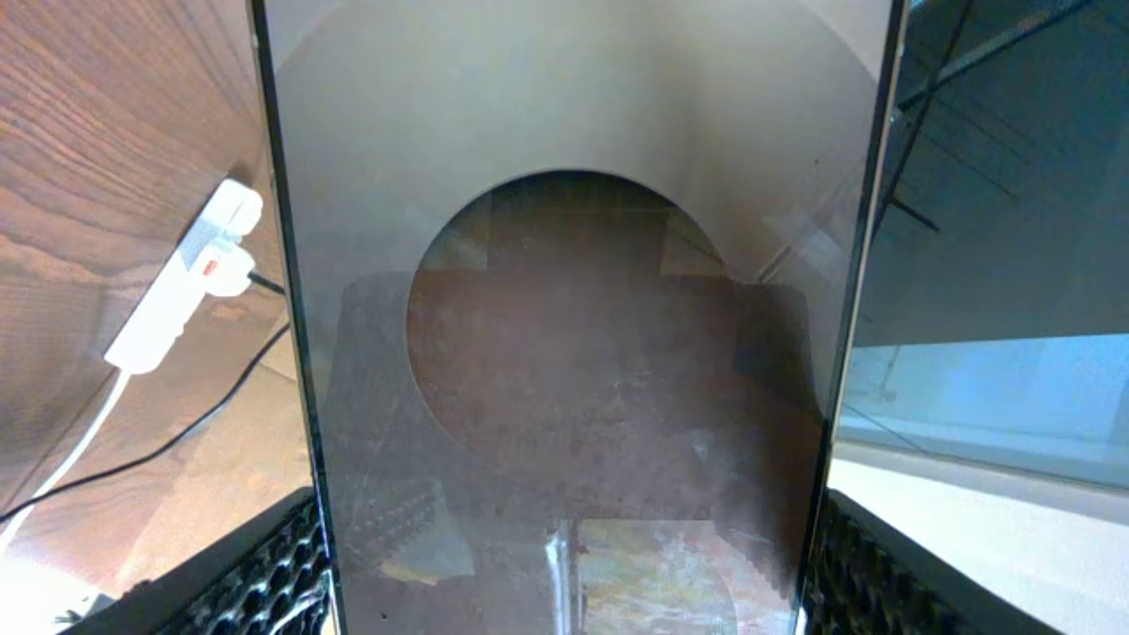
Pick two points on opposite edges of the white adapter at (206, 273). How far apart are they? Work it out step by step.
Actual size ≈ 21.0 cm
Opposite edges: (141, 373), (258, 196)
Apparent size = √((258 − 141)² + (373 − 196)²) = 212 px
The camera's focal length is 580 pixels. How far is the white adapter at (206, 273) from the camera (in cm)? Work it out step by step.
Depth = focal length × actual size ÷ apparent size = 580 × 21.0 ÷ 212 = 57.5 cm
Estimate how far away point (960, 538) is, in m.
1.217
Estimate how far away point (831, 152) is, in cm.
7.7
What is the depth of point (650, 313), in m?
0.083
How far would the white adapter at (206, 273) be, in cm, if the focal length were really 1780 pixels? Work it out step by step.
Depth = focal length × actual size ÷ apparent size = 1780 × 21.0 ÷ 212 = 176.3 cm
